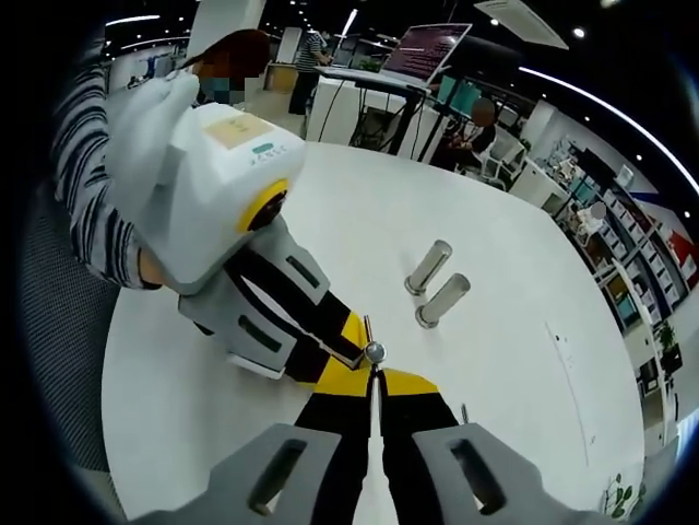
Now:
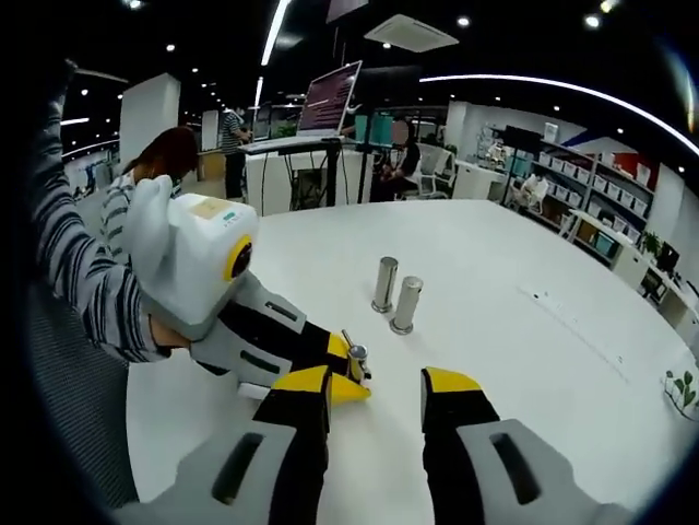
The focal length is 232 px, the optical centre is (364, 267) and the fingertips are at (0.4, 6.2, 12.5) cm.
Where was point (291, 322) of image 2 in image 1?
[310, 288]
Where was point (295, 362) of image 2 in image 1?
[300, 341]
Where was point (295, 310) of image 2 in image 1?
[319, 273]
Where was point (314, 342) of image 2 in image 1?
[328, 319]
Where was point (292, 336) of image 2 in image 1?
[306, 305]
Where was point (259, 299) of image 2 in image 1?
[280, 250]
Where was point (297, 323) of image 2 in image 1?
[317, 291]
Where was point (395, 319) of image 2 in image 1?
[424, 308]
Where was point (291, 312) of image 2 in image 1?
[313, 275]
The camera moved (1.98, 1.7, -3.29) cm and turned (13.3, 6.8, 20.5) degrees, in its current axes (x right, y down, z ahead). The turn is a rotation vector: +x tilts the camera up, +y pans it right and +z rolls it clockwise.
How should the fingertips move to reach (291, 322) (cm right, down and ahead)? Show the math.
Same point in image 1: (310, 288)
Lens distortion: small
With the camera's turn undone = (310, 288) rotated by (-13.3, -6.8, -20.5) degrees = (298, 370)
Disparity in y = 370 - 322 = 48 px
Pixels from centre = 370 - 267 = 103 px
Depth = (focal length * move down - pixels from centre * move ahead) / disparity = (232 * 1.7 - 103 * (-3.29)) / 48 = (394.4 - (-338.87)) / 48 = 733.27 / 48 = 15.3 cm
Right of the camera ~ -5.1 cm
Down from the camera ~ 3.8 cm
From the fingertips = (right, down, depth) - fingertips = (-5.1, 3.8, 15.3) - (0.4, 6.2, 12.5) = (-5.5, -2.4, 2.8) cm
Between the fingers? no
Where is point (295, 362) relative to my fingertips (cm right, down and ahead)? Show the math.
Same point in image 1: (300, 341)
Lens distortion: small
With the camera's turn undone = (300, 341) rotated by (-13.3, -6.8, -20.5) degrees = (306, 437)
Disparity in y = 437 - 362 = 75 px
Pixels from centre = 437 - 267 = 170 px
Depth = (focal length * move down - pixels from centre * move ahead) / disparity = (232 * 1.7 - 170 * (-3.29)) / 75 = (394.4 - (-559.3)) / 75 = 953.7 / 75 = 12.7 cm
Right of the camera ~ -4.1 cm
Down from the camera ~ 5.7 cm
From the fingertips = (right, down, depth) - fingertips = (-4.1, 5.7, 12.7) - (0.4, 6.2, 12.5) = (-4.5, -0.5, 0.2) cm
Between the fingers? maybe
